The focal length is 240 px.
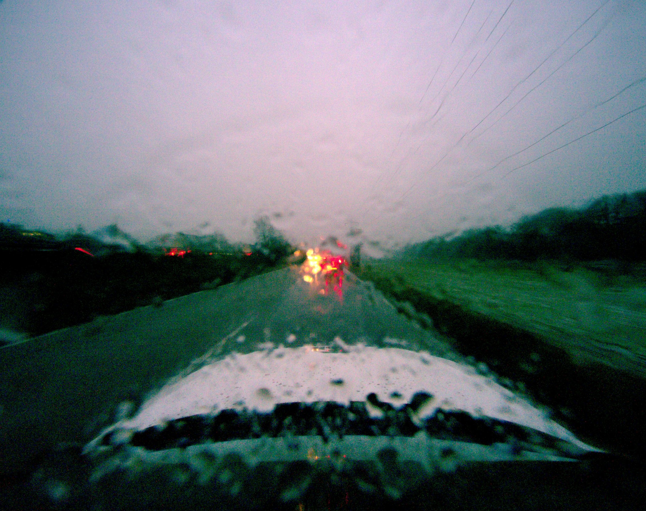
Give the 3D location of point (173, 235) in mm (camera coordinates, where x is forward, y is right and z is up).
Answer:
(41350, -26290, 3187)

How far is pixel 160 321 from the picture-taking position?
5944 millimetres

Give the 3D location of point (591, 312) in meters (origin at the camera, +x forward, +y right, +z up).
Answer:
(17.52, 19.14, -4.17)

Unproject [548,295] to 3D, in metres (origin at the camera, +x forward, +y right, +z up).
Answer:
(25.16, 23.03, -4.20)

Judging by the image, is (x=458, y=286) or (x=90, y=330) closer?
(x=90, y=330)

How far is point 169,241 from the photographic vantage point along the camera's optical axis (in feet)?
135

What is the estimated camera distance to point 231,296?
9.42 metres

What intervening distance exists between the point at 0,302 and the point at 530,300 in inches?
1407

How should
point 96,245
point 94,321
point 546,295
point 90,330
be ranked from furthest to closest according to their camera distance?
point 546,295 > point 96,245 > point 94,321 > point 90,330

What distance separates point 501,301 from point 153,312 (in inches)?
1045

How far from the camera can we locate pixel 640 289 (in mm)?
25821

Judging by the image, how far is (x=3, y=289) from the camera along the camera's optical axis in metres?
12.0

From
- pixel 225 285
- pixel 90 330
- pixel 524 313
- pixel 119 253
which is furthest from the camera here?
pixel 119 253

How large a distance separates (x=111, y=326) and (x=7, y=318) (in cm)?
667

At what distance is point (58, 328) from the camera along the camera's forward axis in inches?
214

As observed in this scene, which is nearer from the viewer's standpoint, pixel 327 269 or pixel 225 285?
pixel 225 285

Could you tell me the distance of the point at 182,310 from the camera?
7.06m

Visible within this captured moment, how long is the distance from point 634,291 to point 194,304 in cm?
3978

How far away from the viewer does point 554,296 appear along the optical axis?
23.8m

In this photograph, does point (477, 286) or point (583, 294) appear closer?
point (583, 294)

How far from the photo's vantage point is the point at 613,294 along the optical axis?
24.2 meters

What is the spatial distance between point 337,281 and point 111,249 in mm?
20389

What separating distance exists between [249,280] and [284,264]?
1562 inches
